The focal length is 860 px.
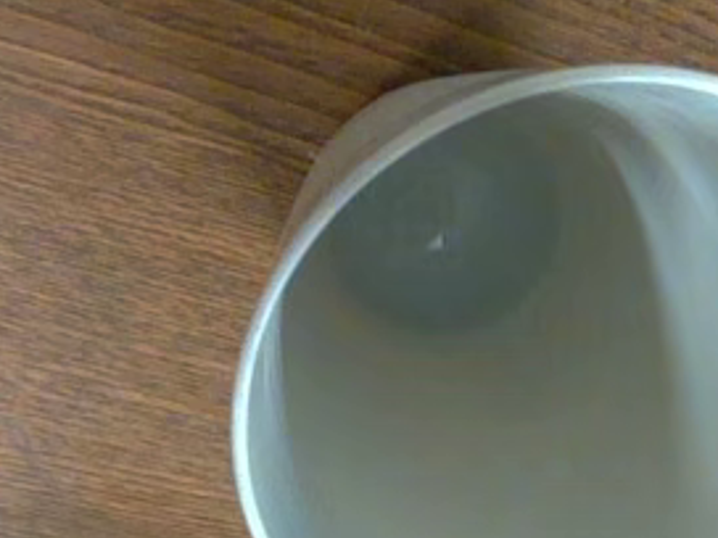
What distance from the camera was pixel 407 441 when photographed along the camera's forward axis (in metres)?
0.146

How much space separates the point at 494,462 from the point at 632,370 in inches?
1.12

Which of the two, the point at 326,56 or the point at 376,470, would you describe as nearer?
the point at 376,470

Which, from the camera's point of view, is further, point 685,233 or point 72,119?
point 72,119

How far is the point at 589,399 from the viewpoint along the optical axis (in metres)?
0.147

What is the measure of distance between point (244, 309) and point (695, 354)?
8.8cm

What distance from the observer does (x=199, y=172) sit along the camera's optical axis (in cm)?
16.8

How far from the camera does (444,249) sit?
6.85 inches

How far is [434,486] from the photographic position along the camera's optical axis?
0.446 feet

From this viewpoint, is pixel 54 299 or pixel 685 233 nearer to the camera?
pixel 685 233

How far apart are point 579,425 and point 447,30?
0.253 feet

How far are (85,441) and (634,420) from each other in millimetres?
113

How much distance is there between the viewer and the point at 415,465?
141mm

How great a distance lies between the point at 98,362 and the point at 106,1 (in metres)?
0.071

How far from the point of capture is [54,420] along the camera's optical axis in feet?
0.593

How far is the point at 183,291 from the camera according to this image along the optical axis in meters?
0.175

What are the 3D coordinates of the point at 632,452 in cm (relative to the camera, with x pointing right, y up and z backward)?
(4.3, -2.9, -13.2)

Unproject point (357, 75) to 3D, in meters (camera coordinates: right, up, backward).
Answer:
(0.000, 0.037, -0.165)

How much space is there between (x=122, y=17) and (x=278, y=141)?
3.6 centimetres

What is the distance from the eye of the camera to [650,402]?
0.137 m

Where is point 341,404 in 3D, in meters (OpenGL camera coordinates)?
(-0.003, -0.023, -0.148)
